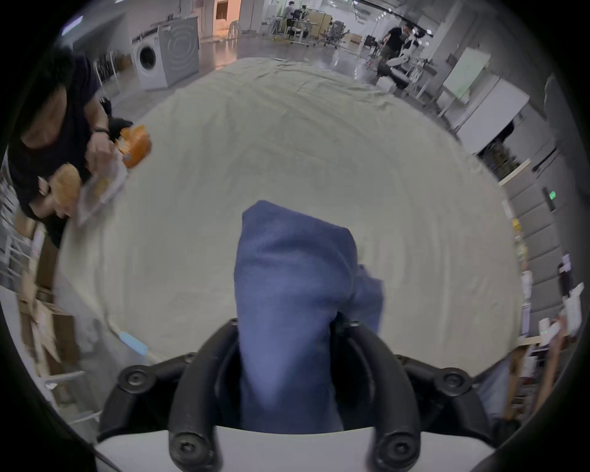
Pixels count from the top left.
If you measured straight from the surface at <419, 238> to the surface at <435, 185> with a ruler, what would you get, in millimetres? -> 238 mm
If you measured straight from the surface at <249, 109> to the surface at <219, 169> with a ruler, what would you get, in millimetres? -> 238 mm
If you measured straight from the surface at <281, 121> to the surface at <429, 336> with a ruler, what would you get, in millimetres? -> 582 mm
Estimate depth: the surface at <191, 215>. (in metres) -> 0.254 m
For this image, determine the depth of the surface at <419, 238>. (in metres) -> 0.310 m
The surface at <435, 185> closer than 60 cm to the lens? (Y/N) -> Y
